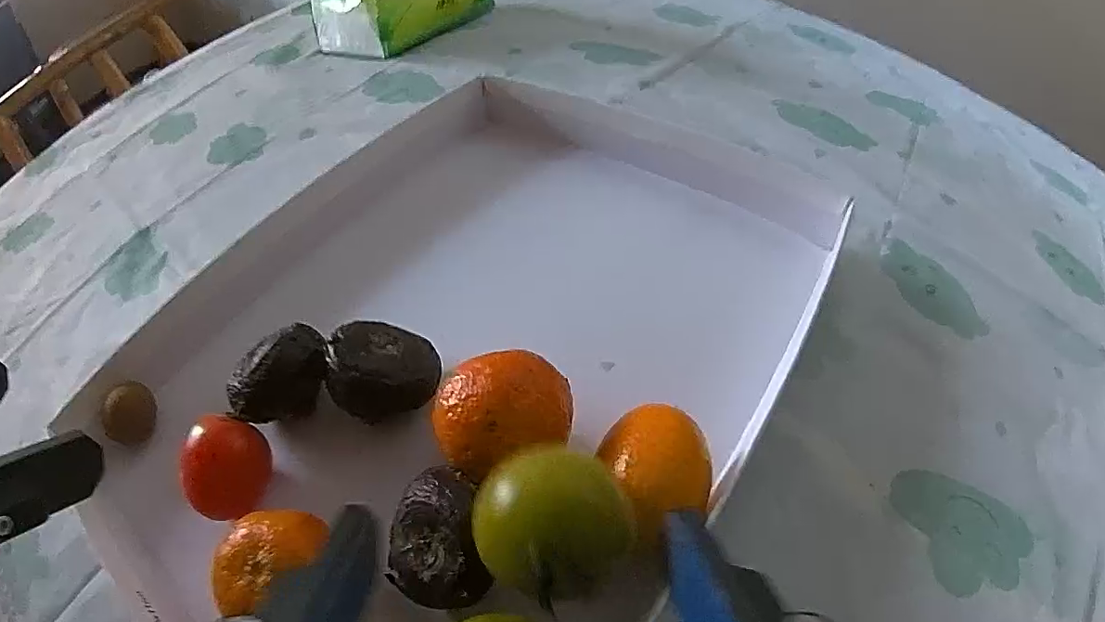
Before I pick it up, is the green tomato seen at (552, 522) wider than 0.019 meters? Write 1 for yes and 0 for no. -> 1
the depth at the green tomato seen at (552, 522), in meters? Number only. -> 0.118
